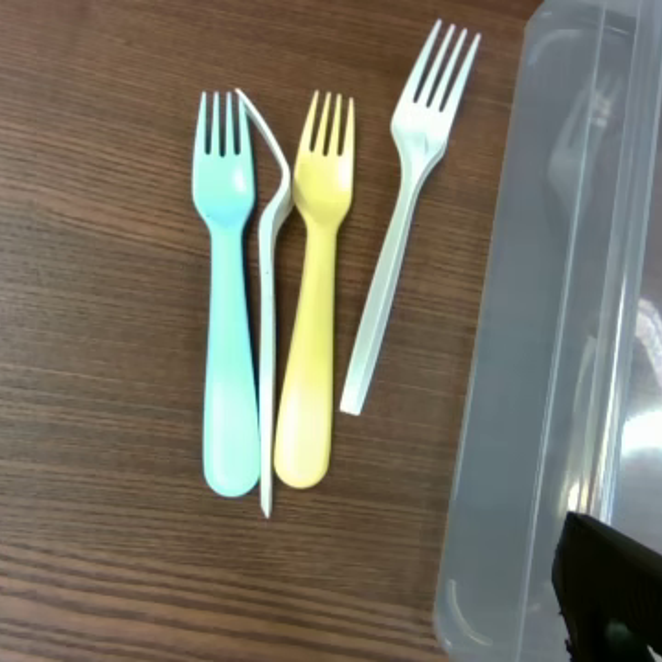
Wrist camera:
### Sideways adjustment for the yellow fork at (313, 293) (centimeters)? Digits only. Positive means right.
1.7

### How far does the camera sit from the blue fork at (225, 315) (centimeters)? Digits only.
23.4

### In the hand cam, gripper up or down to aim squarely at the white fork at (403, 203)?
up

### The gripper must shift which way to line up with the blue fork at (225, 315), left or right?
left

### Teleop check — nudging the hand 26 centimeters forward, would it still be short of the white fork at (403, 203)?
nope

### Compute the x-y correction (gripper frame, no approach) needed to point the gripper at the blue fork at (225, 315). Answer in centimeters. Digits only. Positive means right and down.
-1.8, 2.5

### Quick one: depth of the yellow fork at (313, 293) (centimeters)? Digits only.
24.1

